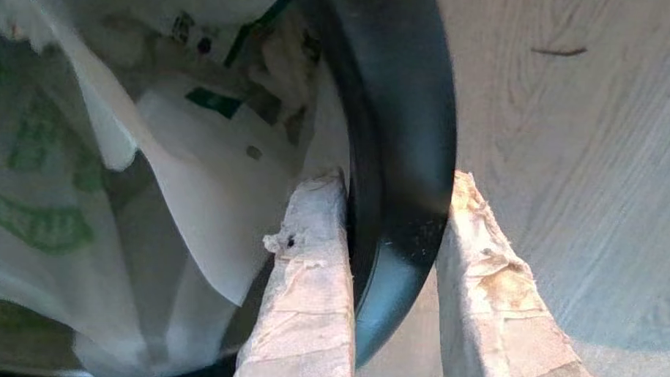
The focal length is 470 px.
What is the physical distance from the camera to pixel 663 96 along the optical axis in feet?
1.425

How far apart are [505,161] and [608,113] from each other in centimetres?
10.3

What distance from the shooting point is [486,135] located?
1.474 ft

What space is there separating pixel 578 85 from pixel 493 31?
10.0 centimetres

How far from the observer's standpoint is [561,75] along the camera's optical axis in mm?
420

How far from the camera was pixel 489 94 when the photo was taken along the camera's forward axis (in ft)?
1.402

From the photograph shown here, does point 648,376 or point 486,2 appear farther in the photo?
point 648,376

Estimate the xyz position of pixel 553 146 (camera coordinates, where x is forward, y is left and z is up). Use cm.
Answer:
(45.9, -21.5, 4.2)

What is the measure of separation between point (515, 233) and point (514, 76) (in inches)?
7.24

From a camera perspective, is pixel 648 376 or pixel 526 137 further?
pixel 648 376

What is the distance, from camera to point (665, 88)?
43.1 cm

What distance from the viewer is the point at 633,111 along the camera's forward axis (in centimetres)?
44.1

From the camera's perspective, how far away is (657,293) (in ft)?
1.904

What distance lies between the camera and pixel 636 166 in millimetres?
476

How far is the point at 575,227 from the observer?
1.694 ft

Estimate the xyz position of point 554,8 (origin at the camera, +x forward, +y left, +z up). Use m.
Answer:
(0.389, -0.181, 0.148)

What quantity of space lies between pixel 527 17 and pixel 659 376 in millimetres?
606

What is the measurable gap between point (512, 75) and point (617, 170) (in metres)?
0.167

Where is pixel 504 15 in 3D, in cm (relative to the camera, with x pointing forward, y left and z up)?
(39.2, -14.0, 14.3)

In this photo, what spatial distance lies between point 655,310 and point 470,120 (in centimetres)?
40.1
